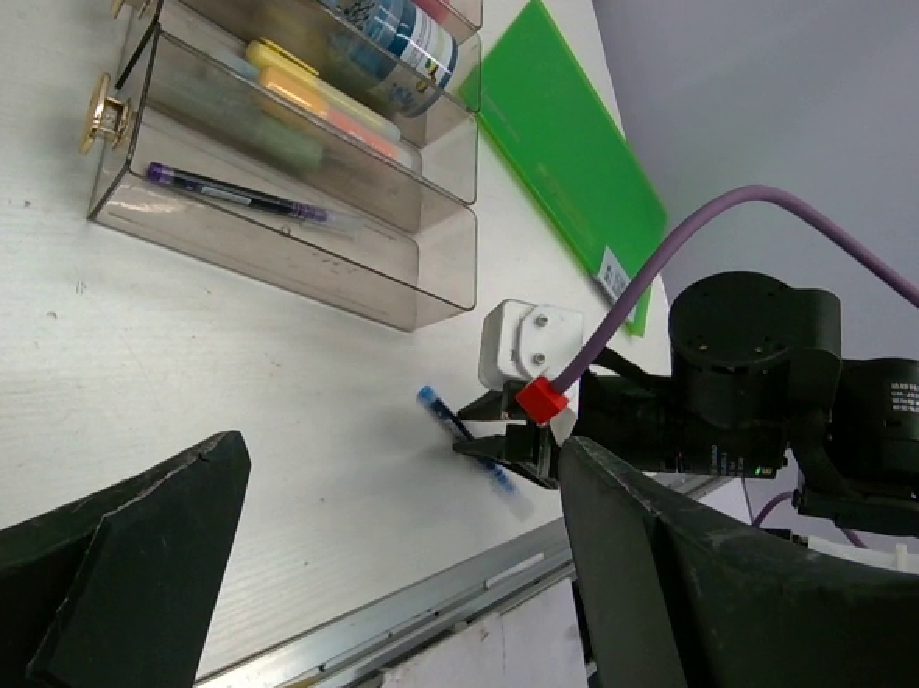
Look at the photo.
1. If paint floods the photo upward from the bottom, does the yellow highlighter @ <267, 55> stay clear of it longer than the pen @ <338, 221>?
yes
2. In a y-up frame laid over the photo, is the y component of the offset vector from the pen @ <338, 221> toward the yellow highlighter @ <267, 55> negative or positive?
positive
